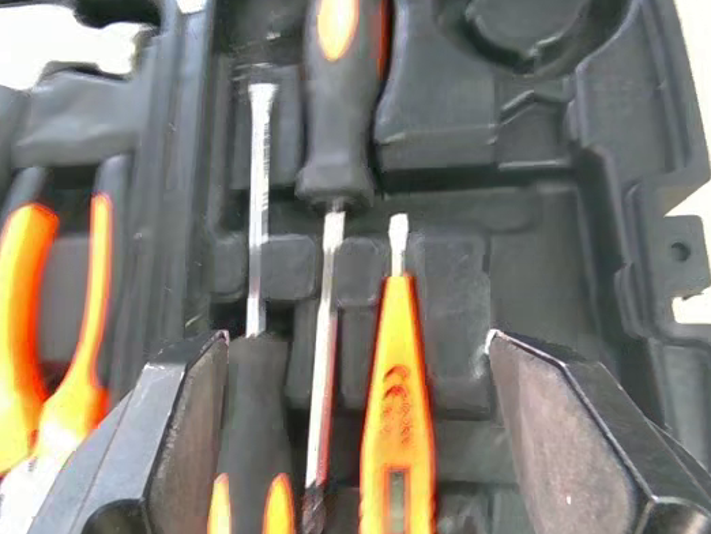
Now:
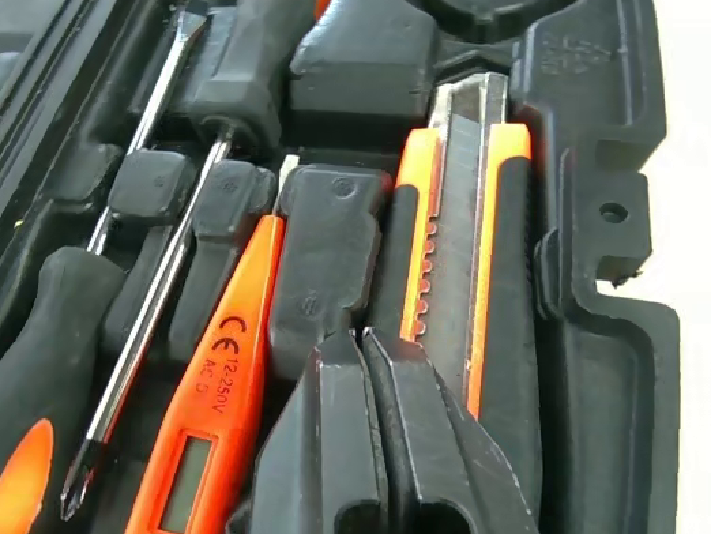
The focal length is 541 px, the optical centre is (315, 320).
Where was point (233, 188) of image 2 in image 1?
[363, 264]
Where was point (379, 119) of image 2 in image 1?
[460, 168]
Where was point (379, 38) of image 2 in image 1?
[448, 99]
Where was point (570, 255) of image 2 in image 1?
[649, 290]
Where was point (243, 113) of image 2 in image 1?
[348, 190]
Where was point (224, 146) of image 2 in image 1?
[339, 222]
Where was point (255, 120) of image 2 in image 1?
[358, 193]
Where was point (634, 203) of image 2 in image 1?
[694, 242]
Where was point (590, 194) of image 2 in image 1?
[659, 238]
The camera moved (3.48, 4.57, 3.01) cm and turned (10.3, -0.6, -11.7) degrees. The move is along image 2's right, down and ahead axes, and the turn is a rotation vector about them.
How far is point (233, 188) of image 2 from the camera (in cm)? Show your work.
Same point in image 1: (363, 264)
Lens distortion: small
With the camera's turn undone = (363, 264) rotated by (-10.3, 0.6, 11.7) degrees = (369, 372)
Parallax in y = 372 - 188 = 184 px
Pixels from centre = 372 - 320 = 52 px
Depth = (focal length · move down - pixels from centre · move ahead) / parallax = (541 · 4.57 - 52 · 3.01) / 184 = (2472.37 - 156.52) / 184 = 2315.85 / 184 = 12.6 cm
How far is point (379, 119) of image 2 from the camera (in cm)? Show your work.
Same point in image 1: (460, 168)
Lens distortion: small
With the camera's turn undone = (460, 168) rotated by (-10.3, 0.6, 11.7) degrees = (479, 300)
Parallax in y = 300 - 119 = 181 px
Pixels from centre = 300 - 320 = -20 px
Depth = (focal length · move down - pixels from centre · move ahead) / parallax = (541 · 4.57 - (-20) · 3.01) / 181 = (2472.37 - (-60.2)) / 181 = 2532.57 / 181 = 14.0 cm
